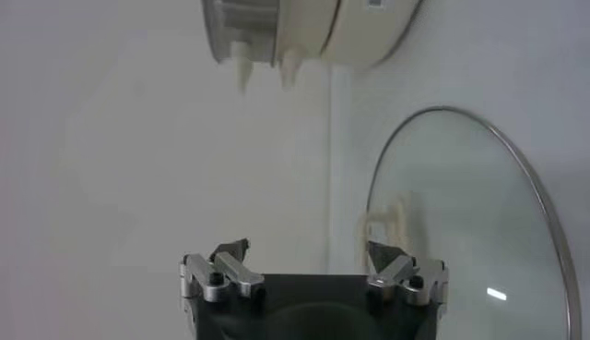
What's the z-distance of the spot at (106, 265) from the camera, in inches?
24.8
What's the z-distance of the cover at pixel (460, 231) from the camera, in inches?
10.1
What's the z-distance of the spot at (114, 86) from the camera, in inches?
25.0
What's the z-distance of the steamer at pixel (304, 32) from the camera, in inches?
12.7
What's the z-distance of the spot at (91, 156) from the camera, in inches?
24.8
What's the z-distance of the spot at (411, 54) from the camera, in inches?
13.2
